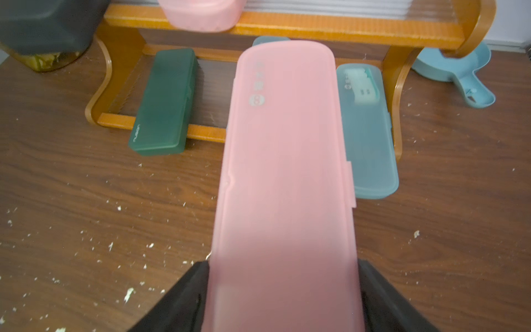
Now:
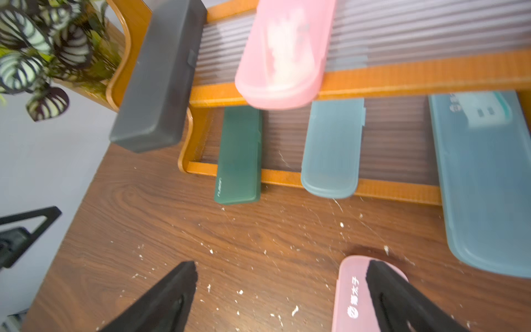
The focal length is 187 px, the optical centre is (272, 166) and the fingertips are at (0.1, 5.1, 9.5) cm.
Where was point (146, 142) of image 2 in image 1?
[37, 35]
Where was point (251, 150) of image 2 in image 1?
[178, 101]
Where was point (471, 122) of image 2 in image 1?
[356, 97]
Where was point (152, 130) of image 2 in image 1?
[47, 16]
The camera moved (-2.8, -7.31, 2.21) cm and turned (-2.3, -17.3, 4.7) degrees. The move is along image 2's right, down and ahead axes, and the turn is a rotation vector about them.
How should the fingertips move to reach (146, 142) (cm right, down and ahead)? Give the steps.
In image 1: (37, 35)
Lens distortion: small, but non-square pixels can throw off triangulation
Depth by eye ≈ 17.8 cm
Right of the camera = (x - centre x) × depth / focal length = (146 - 272) × 17.8 / 187 = -12.0 cm
Down from the camera = (y - centre y) × depth / focal length = (142 - 166) × 17.8 / 187 = -2.3 cm
From the fingertips = (right, down, depth) - fingertips = (-12.0, -2.3, 17.8) - (0.1, 5.1, 9.5) = (-12.1, -7.4, 8.3) cm
Is that point where the fingertips would close? no
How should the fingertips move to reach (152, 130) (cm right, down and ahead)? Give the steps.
In image 1: (47, 16)
Lens distortion: small, but non-square pixels can throw off triangulation
Depth by eye ≈ 17.0 cm
Right of the camera ≈ -11.0 cm
Down from the camera ≈ -3.1 cm
From the fingertips = (right, down, depth) - fingertips = (-11.0, -3.1, 17.0) - (0.1, 5.1, 9.5) = (-11.1, -8.2, 7.5) cm
Is that point where the fingertips would close? no
